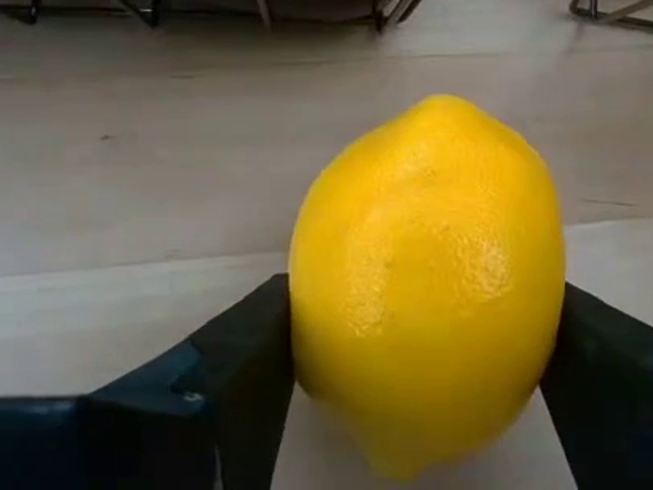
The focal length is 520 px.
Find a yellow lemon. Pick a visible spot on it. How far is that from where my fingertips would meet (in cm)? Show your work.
Where the fingertips would meet: pixel (400, 297), depth ≈ 11.0 cm
Yellow lemon: pixel (428, 247), depth ≈ 7.9 cm
Forward = object depth − fingertip depth = 7.9 − 11.0 = -3.1 cm
Right of the fingertips ≈ 0.1 cm
Down from the fingertips ≈ -1.3 cm
Total distance = √(forward² + right² + down²) = √((-3.1)² + 0.1² + (-1.3)²) = 3.4 cm
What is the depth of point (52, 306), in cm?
12.2
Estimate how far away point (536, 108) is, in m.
0.140
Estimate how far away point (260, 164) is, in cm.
13.1
